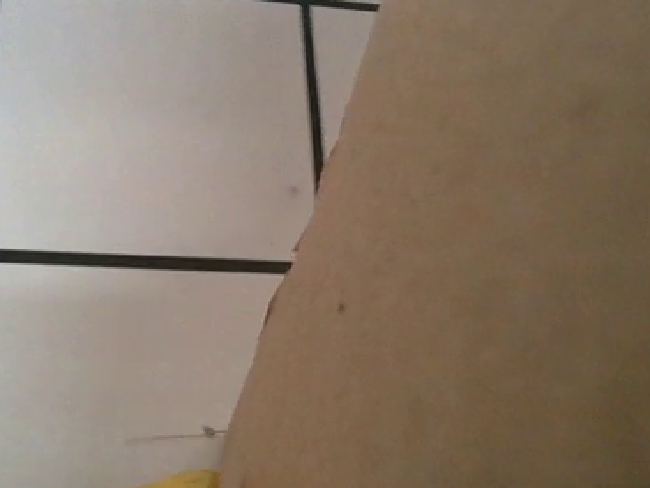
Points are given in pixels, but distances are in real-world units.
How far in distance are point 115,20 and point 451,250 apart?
0.597ft

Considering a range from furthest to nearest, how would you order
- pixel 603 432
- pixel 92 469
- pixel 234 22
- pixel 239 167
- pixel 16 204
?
pixel 234 22 → pixel 239 167 → pixel 16 204 → pixel 92 469 → pixel 603 432

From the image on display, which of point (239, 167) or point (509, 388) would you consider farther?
point (239, 167)

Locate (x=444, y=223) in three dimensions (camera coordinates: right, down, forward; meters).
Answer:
(0.011, -0.002, 0.067)

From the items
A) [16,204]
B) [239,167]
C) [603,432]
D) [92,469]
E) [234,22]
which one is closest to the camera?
[603,432]

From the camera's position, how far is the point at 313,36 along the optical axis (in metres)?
0.23

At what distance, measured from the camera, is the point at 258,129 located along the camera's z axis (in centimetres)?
20.7

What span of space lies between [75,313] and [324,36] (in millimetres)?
122

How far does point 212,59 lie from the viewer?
0.707 feet

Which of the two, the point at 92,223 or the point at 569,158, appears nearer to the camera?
the point at 569,158

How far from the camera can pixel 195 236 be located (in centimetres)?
18.6

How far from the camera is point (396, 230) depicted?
7.9cm

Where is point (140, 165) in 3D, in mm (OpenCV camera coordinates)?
(-52, -22, 192)

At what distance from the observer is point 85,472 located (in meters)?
0.15

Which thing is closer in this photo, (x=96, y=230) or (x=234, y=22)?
(x=96, y=230)

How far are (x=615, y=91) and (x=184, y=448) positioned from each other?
136mm

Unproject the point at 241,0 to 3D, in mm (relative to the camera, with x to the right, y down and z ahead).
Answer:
(-28, -80, 230)

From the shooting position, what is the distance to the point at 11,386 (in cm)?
15.6

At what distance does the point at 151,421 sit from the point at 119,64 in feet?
0.35

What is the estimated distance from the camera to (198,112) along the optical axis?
20.5cm

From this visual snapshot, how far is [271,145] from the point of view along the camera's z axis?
20.6 centimetres

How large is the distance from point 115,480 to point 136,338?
3.4 centimetres
